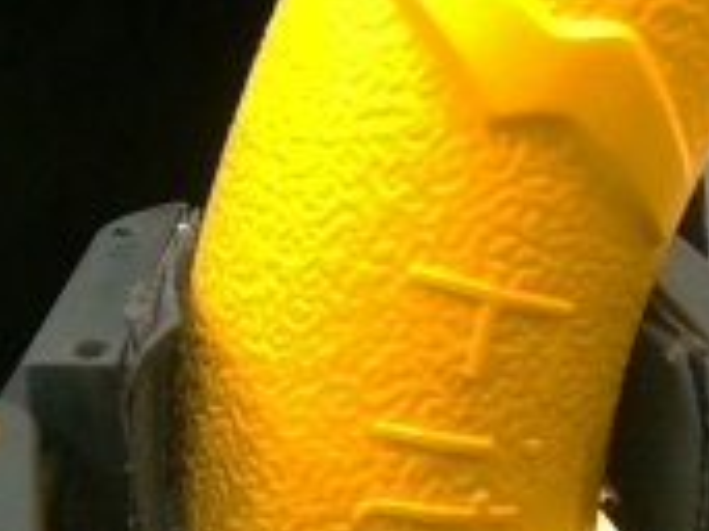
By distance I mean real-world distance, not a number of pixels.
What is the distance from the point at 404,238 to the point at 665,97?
23mm

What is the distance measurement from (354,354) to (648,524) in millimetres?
34

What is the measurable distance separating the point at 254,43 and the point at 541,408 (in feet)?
4.22

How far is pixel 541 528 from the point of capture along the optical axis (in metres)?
0.08

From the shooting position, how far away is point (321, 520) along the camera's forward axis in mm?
76

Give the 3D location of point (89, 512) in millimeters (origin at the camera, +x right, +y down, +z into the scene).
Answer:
(-22, 21, 75)

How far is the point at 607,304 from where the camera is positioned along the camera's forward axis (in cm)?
7.5

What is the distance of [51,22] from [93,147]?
0.17 m

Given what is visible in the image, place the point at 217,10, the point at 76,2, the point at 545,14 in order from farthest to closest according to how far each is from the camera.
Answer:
the point at 217,10
the point at 76,2
the point at 545,14

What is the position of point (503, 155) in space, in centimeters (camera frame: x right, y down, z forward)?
(1.1, -0.8, 6.8)

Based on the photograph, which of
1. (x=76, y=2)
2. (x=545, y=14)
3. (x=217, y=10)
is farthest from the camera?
(x=217, y=10)

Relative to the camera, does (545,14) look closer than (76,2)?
Yes

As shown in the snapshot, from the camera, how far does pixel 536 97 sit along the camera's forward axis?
0.218 ft

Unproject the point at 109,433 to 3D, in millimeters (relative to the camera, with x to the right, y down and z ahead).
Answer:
(-20, 14, 73)

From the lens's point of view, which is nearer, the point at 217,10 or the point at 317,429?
the point at 317,429

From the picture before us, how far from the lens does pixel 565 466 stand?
79 mm

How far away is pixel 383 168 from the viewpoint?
6.9 cm

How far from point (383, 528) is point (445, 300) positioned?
0.02 meters

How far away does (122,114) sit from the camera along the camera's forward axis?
118.2 centimetres

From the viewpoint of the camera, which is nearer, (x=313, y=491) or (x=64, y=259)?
(x=313, y=491)

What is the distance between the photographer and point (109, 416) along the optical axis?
7.3cm

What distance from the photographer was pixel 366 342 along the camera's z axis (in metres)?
0.07
